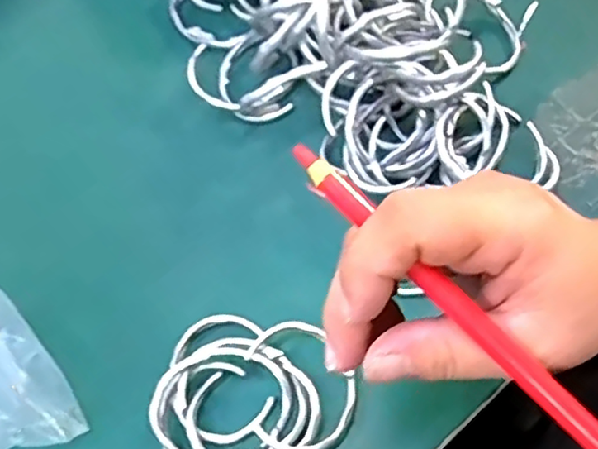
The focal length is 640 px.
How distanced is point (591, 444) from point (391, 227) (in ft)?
0.297

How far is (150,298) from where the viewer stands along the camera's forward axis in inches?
15.14

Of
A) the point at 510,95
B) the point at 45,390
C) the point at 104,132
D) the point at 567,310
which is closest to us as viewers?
the point at 567,310

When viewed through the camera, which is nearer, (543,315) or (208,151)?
(543,315)

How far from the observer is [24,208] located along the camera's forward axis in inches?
16.28

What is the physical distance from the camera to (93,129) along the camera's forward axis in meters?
0.429

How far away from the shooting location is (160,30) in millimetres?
454

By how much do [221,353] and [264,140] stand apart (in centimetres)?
14.0

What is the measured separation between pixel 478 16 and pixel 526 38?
3.4 centimetres

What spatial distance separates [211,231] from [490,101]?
0.594 ft

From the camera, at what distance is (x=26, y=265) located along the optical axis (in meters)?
0.397

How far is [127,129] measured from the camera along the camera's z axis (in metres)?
0.424

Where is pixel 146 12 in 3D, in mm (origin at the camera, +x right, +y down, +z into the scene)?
(-99, -142, 464)

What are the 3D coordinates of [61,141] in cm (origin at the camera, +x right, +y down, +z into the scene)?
(-14.4, -5.0, 43.2)

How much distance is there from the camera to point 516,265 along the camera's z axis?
0.186 metres

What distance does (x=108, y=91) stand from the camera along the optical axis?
0.440 metres

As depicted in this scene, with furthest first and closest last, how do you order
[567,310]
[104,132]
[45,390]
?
[104,132] > [45,390] > [567,310]

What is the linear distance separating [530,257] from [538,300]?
0.016 meters

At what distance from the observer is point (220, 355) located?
0.333 metres

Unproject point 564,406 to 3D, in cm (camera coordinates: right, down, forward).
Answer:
(8.1, 5.6, 18.2)

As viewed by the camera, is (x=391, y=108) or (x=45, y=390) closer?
(x=45, y=390)

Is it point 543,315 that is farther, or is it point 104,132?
point 104,132

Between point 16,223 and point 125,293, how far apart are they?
8.0 centimetres
